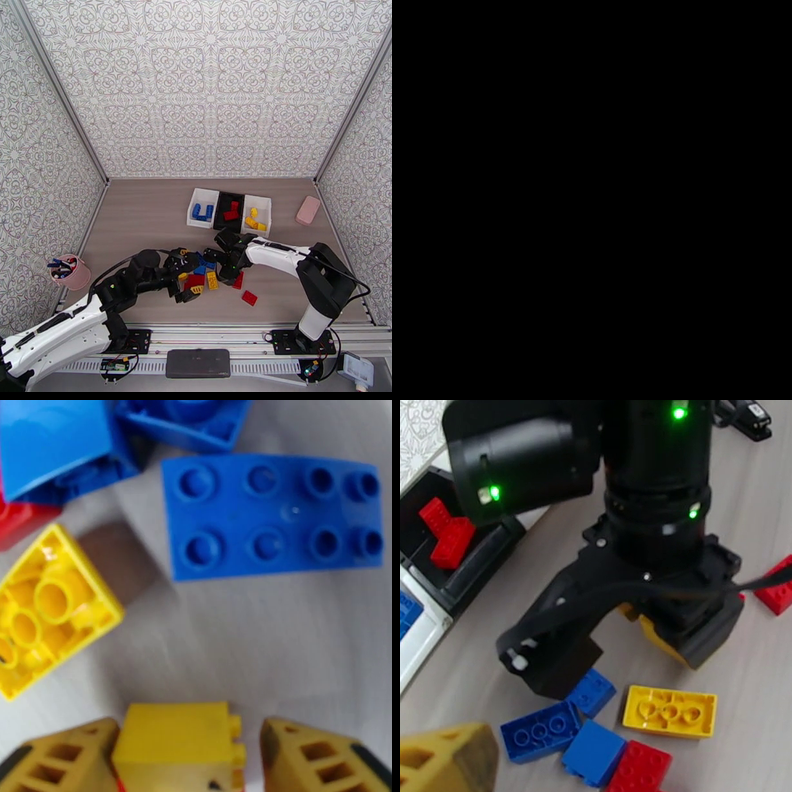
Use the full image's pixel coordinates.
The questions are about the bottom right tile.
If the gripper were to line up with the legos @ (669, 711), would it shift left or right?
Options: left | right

right

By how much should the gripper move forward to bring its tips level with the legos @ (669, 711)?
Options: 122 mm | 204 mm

122 mm

